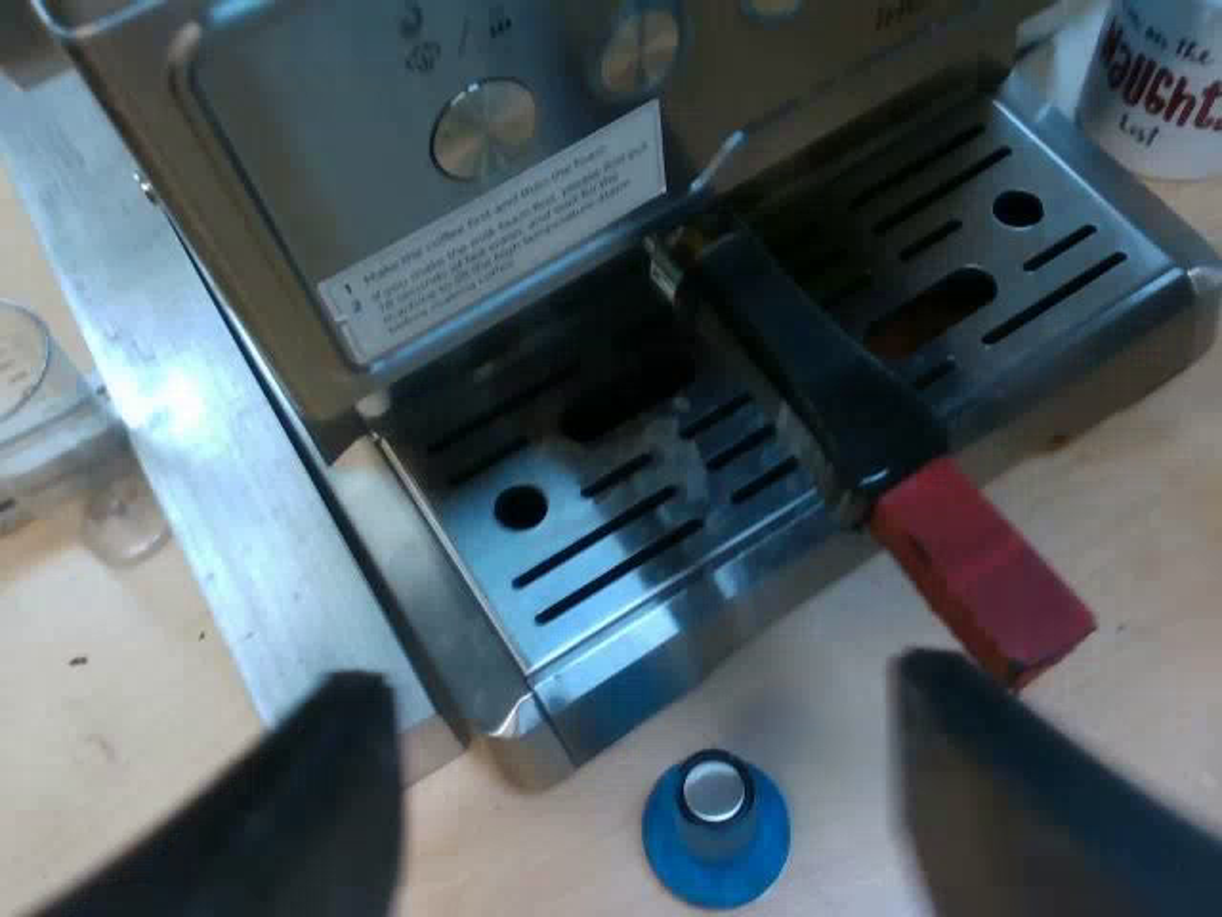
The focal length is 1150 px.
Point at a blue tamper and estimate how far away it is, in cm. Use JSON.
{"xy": [713, 831], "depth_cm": 34.1}
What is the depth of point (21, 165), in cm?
50.3
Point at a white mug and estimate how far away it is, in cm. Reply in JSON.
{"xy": [1156, 86], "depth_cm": 47.5}
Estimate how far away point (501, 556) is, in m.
0.397
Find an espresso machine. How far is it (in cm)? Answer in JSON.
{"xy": [478, 230], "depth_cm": 20.6}
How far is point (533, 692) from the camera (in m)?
0.377
